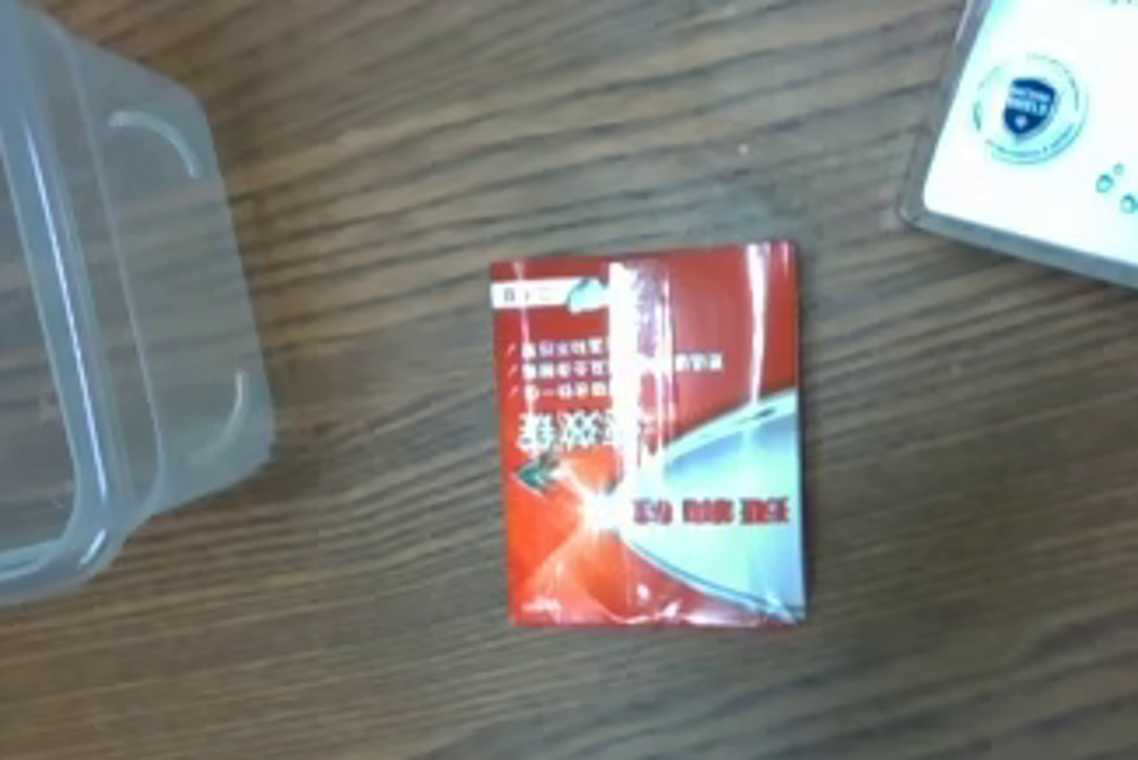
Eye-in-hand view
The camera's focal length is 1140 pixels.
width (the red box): 0.067 m
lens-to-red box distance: 0.258 m
